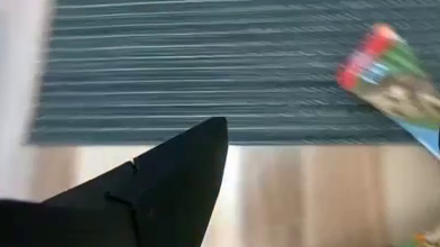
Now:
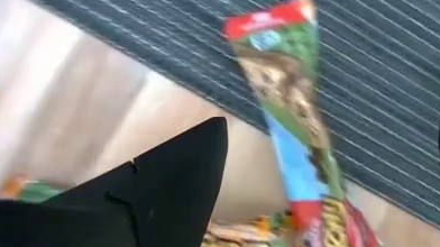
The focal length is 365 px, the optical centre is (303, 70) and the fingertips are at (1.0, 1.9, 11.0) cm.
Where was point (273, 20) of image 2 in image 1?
[369, 55]
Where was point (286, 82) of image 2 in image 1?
[411, 94]
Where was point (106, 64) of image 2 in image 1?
[268, 161]
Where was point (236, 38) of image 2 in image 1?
[353, 85]
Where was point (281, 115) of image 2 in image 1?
[425, 121]
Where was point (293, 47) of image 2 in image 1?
[398, 65]
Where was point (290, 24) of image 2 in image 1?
[386, 51]
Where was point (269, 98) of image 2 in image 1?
[407, 114]
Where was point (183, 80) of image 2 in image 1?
[330, 140]
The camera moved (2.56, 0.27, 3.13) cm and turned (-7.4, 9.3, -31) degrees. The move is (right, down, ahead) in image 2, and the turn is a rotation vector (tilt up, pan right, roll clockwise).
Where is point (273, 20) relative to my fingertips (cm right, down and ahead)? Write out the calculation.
In image 1: (369, 55)
Lens distortion: small
Corrected for the turn = (369, 55) rotated by (7.4, -9.3, 31) degrees = (323, 31)
Disparity in x = 323 − 273 = 50 px
Pixels from centre = 323 − 303 = 20 px
Depth = (focal length × move right − pixels from centre × move ahead) ÷ disparity = (365 × 2.56 − 20 × 3.13) ÷ 50 = (934.4 − 62.6) ÷ 50 = 871.8 ÷ 50 = 17.4 cm
Right of the camera = (x − centre x) × depth ÷ focal length = (273 − 303) × 17.4 ÷ 365 = -1.4 cm
Down from the camera = (y − centre y) × depth ÷ focal length = (20 − 70) × 17.4 ÷ 365 = -2.4 cm
From the fingertips = (right, down, depth) − fingertips = (-1.4, -2.4, 17.4) − (1.0, 1.9, 11.0) = (-2.4, -4.3, 6.4) cm
Is that point where the fingertips would close? no
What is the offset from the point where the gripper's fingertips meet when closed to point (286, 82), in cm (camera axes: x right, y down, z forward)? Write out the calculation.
In image 1: (411, 94)
Lens distortion: small
Corrected for the turn = (411, 94) rotated by (7.4, -9.3, 31) degrees = (337, 84)
Disparity in x = 337 − 286 = 51 px
Pixels from centre = 337 − 303 = 34 px
Depth = (focal length × move right − pixels from centre × move ahead) ÷ disparity = (365 × 2.56 − 34 × 3.13) ÷ 51 = (934.4 − 106.42) ÷ 51 = 827.98 ÷ 51 = 16.2 cm
Right of the camera = (x − centre x) × depth ÷ focal length = (286 − 303) × 16.2 ÷ 365 = -0.8 cm
Down from the camera = (y − centre y) × depth ÷ focal length = (82 − 70) × 16.2 ÷ 365 = 0.5 cm
From the fingertips = (right, down, depth) − fingertips = (-0.8, 0.5, 16.2) − (1.0, 1.9, 11.0) = (-1.8, -1.4, 5.2) cm
Is that point where the fingertips would close? no
